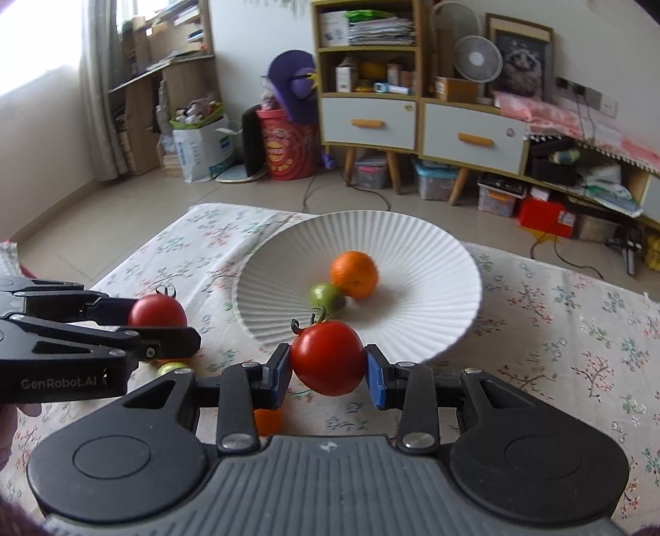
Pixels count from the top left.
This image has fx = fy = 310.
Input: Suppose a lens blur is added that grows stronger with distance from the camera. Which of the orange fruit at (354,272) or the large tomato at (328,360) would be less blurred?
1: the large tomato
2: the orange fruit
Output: 1
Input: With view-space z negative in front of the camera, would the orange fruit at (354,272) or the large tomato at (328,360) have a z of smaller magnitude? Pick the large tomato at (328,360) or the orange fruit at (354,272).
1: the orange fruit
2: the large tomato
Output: 2
